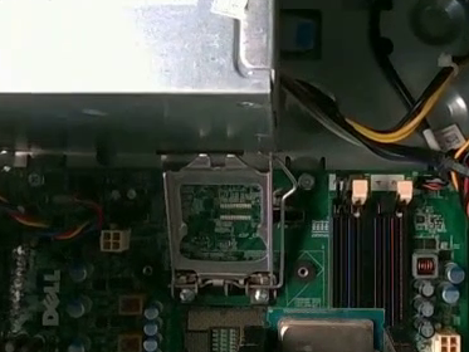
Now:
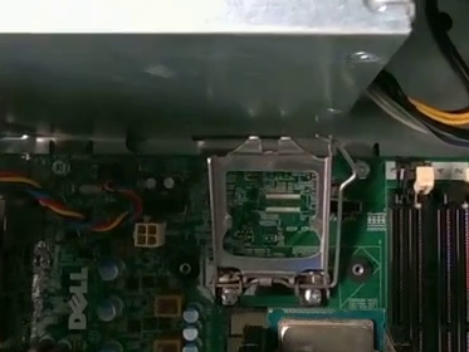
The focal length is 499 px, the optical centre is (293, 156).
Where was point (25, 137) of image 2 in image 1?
[5, 152]
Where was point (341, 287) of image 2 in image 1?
[287, 287]
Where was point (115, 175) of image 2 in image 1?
[84, 186]
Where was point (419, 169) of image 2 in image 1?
[355, 181]
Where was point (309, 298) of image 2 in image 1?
[259, 298]
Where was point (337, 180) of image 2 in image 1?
[281, 192]
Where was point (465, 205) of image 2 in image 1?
[399, 214]
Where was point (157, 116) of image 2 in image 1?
[114, 138]
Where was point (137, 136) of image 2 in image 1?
[107, 150]
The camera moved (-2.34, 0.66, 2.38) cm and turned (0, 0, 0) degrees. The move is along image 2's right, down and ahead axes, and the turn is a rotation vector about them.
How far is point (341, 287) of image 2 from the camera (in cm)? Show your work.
Match in image 1: (287, 287)
Lens distortion: small
Corrected for the turn = (287, 287) rotated by (0, 0, 0) degrees = (287, 287)
Parallax in x = 287 − 341 = -54 px
Pixels from centre = 287 − 293 = -6 px
Depth = (focal length × move right − pixels from centre × move ahead) / parallax = (499 × (-2.34) − (-6) × 2.38) / (-54) = (-1167.66 − (-14.28)) / (-54) = -1153.38 / (-54) = 21.4 cm
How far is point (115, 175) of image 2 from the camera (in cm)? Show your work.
Match in image 1: (84, 186)
Lens distortion: small
Corrected for the turn = (84, 186) rotated by (0, 0, 0) degrees = (84, 186)
Parallax in x = 84 − 115 = -31 px
Pixels from centre = 84 − 293 = -209 px
Depth = (focal length × move right − pixels from centre × move ahead) / parallax = (499 × (-2.34) − (-209) × 2.38) / (-31) = (-1167.66 − (-497.42)) / (-31) = -670.24 / (-31) = 21.6 cm
